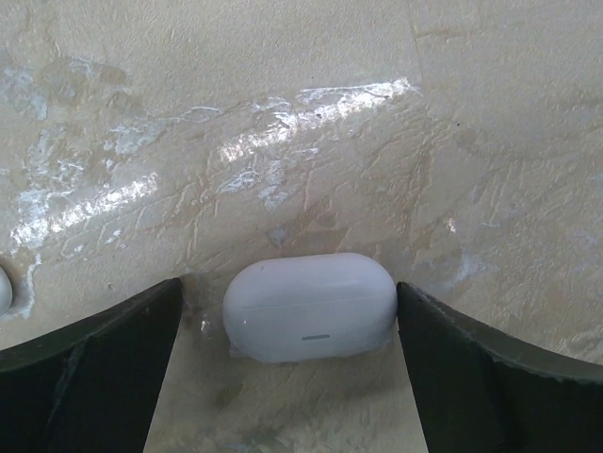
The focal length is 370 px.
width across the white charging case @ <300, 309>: 3.7 cm
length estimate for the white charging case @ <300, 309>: 6.4 cm
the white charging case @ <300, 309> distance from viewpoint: 13.2 cm
